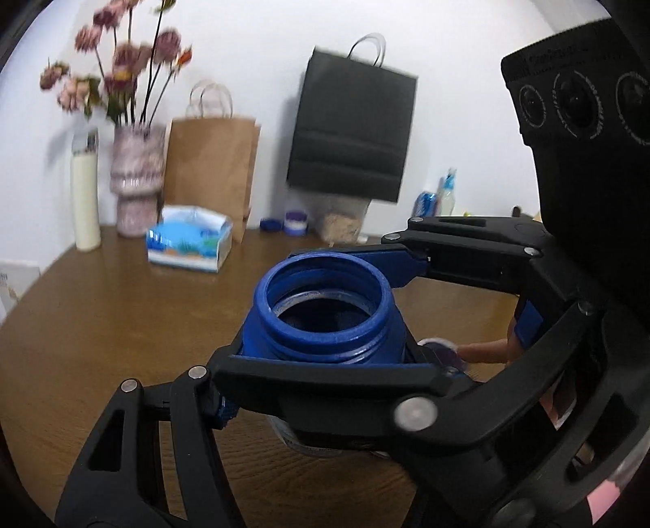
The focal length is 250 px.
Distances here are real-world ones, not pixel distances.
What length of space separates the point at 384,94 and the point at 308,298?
53.9 cm

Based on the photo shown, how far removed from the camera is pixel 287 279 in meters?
0.09

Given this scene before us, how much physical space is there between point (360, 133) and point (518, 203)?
968mm

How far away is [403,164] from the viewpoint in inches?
20.64

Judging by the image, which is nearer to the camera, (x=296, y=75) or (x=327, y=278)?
(x=327, y=278)

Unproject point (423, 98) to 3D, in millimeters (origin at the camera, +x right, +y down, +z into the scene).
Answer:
(306, -491, 606)

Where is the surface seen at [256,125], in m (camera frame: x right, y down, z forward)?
(-0.145, -0.289, 0.473)

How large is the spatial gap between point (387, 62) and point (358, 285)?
73.6cm

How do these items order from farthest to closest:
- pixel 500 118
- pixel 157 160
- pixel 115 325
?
pixel 500 118 → pixel 157 160 → pixel 115 325

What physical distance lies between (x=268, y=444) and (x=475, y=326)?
386 mm

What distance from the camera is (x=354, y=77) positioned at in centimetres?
42.8

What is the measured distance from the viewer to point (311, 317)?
9.4cm

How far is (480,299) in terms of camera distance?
1.537 ft

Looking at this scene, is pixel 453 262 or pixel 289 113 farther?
pixel 289 113

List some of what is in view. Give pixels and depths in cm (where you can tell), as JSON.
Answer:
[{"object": "black bag", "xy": [354, 130], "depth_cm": 47.5}, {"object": "brown paper bag", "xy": [211, 171], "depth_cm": 46.3}, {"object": "white bottle", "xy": [85, 191]}, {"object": "brown table", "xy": [122, 325], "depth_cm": 21.8}, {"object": "tissue box", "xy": [189, 244], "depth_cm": 34.8}, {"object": "blue jar", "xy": [325, 317], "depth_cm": 9.5}]

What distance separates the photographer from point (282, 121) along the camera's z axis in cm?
53.1

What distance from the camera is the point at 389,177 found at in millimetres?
531

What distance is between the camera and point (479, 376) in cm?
25.1
